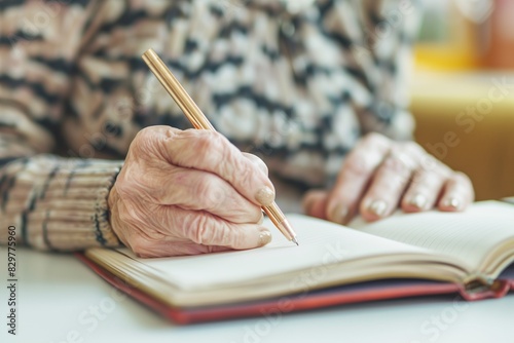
Input: How far does the point at x=137, y=162 lie from the point of view of this shot, in centimeters? Roughly is fine. Digits only.
Output: 51
Input: What's the camera depth reading for the gold pen at x=204, y=123, in centimeters? Roughly is fine. Digits only.
Output: 52
Input: How far away does the point at x=20, y=20 sit from the point where this was shot, in centimeters? Roughly is fine. Digits only.
Output: 64
